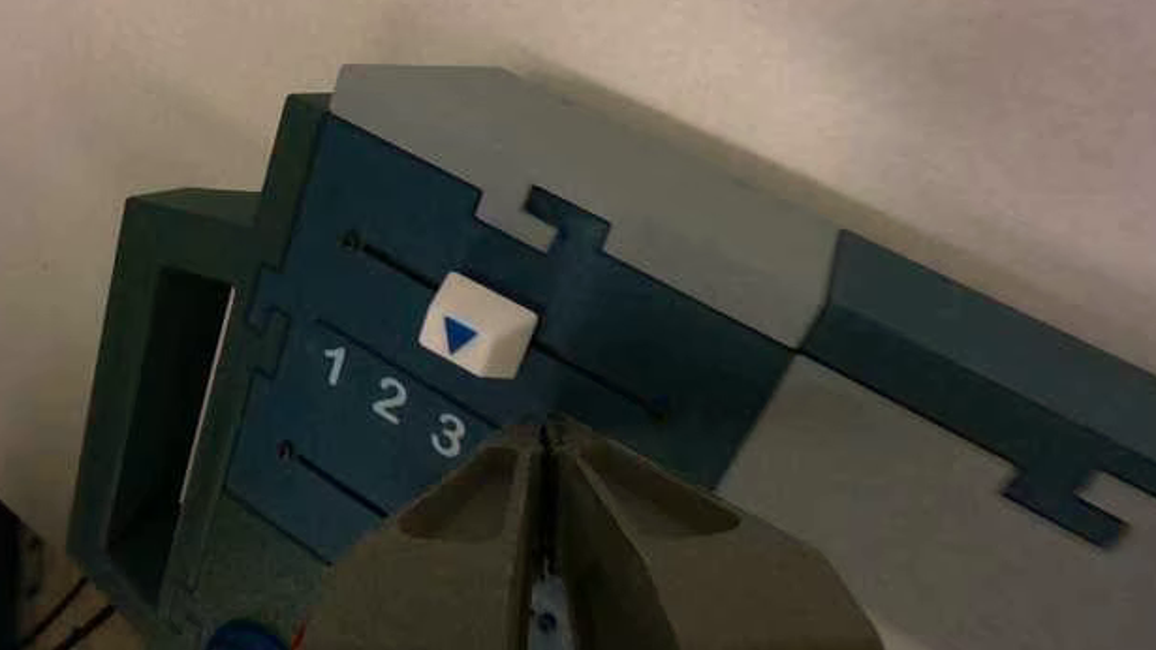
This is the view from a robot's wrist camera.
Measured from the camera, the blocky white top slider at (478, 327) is fourteen centimetres away.
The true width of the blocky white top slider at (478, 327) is two centimetres.
